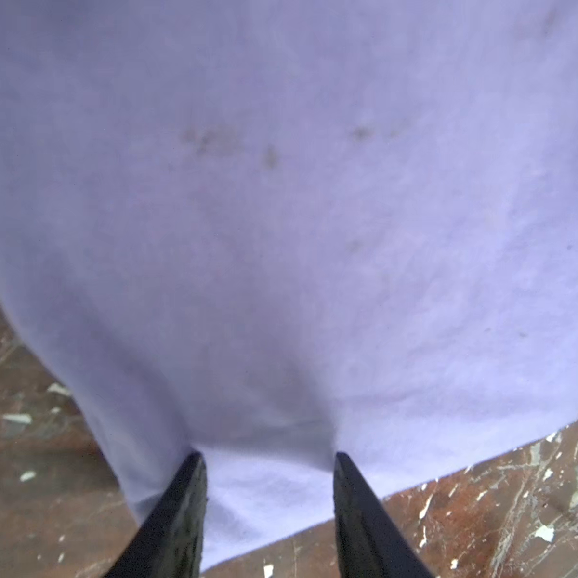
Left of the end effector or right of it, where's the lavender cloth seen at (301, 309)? I'm going with right.
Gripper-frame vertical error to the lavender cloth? Shift 2 inches up to line up.
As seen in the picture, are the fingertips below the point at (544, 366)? Yes.
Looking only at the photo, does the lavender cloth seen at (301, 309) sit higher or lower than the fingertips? In the photo, the lavender cloth seen at (301, 309) appears higher than the fingertips.
